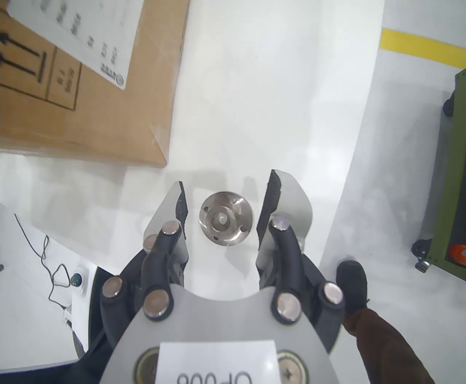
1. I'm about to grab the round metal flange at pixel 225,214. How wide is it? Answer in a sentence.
The width across the round metal flange at pixel 225,214 works out to 0.06 m.
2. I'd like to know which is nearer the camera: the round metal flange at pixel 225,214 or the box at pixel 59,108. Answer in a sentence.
Between the round metal flange at pixel 225,214 and the box at pixel 59,108, the one that comes first in depth is the box.
